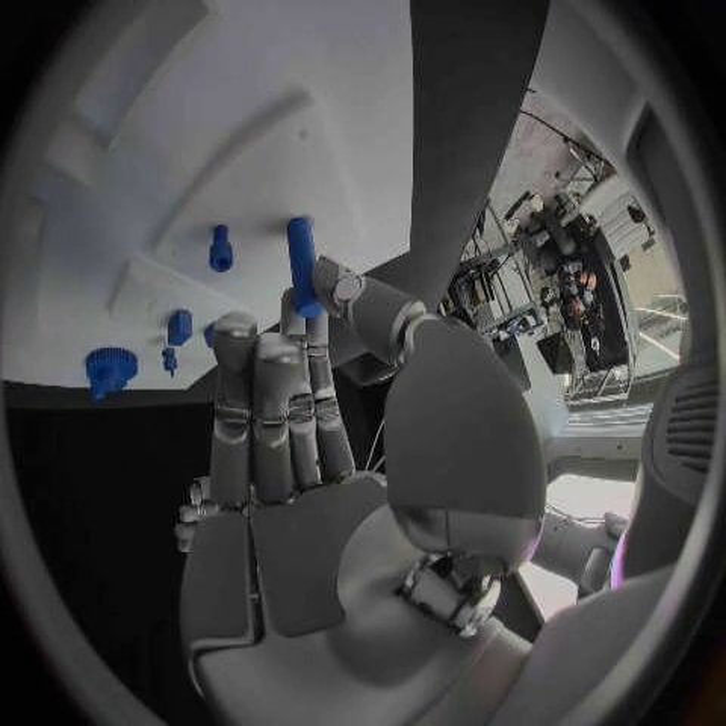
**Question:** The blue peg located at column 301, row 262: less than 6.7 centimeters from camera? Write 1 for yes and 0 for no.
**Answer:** 0

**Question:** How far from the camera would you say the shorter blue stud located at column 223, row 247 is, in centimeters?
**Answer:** 8.8 centimeters

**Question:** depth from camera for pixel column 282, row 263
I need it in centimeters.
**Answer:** 14.9 centimeters

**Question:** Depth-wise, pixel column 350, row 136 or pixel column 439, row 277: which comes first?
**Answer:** pixel column 350, row 136

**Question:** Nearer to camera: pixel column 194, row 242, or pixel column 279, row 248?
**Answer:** pixel column 194, row 242

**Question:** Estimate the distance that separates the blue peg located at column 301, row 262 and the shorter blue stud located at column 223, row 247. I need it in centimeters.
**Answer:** 4.5 centimeters

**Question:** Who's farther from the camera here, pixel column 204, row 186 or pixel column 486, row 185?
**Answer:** pixel column 486, row 185

